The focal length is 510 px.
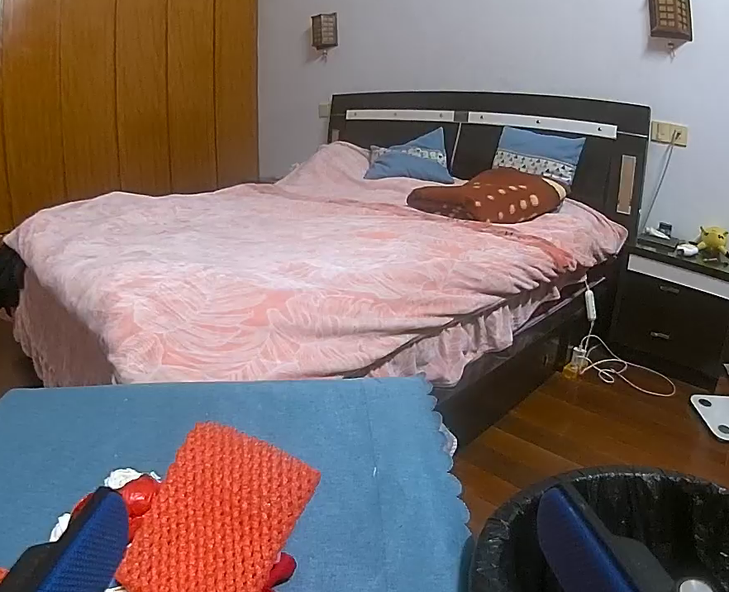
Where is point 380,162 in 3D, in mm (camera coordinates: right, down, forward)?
(85, -670, 2482)

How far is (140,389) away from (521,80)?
2297 millimetres

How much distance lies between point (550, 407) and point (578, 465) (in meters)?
0.308

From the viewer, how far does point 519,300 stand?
139.7 centimetres

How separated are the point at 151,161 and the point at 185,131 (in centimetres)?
33.1

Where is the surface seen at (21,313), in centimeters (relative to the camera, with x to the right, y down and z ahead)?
(-123.4, 3.9, 152.5)

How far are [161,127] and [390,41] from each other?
63.59 inches

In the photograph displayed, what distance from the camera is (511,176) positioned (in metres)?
1.935

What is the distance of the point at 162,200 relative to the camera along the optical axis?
1.899 metres

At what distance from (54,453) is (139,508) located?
241mm

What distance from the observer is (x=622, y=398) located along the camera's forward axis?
1571mm

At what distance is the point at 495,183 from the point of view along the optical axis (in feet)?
6.081

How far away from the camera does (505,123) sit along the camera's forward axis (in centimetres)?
231.0

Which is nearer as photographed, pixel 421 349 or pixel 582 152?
pixel 421 349

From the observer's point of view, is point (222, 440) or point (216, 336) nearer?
point (222, 440)

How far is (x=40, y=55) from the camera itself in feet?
7.752

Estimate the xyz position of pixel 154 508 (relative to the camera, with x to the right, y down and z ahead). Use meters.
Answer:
(-0.142, 0.143, 0.302)

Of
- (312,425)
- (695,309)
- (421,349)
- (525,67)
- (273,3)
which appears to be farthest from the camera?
(273,3)

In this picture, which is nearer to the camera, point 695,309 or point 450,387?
point 450,387

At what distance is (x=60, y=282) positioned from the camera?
3.215 ft

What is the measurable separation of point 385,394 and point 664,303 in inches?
60.21

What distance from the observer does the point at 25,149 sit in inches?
97.21

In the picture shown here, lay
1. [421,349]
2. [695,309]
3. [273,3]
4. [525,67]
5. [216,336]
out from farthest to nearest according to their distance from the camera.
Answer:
[273,3] > [525,67] > [695,309] > [421,349] > [216,336]
